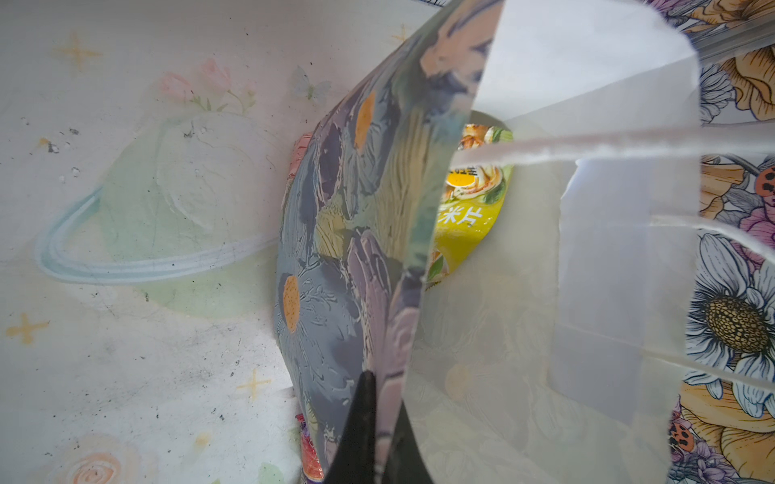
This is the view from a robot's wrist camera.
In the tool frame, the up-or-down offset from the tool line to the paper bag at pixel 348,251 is 4 cm up.
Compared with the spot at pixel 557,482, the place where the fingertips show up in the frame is higher.
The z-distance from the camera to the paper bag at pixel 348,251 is 11 cm.
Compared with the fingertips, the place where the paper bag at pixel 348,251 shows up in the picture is higher.
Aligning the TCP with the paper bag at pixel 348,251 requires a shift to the left.
